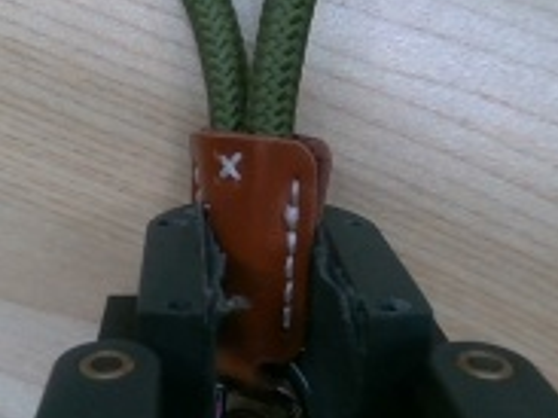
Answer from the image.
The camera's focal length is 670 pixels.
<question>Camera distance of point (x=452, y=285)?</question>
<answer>11.6 cm.</answer>
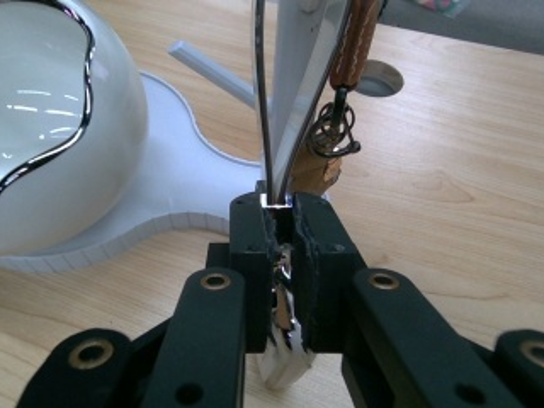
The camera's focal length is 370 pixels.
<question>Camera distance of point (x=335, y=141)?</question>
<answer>16.6 cm.</answer>
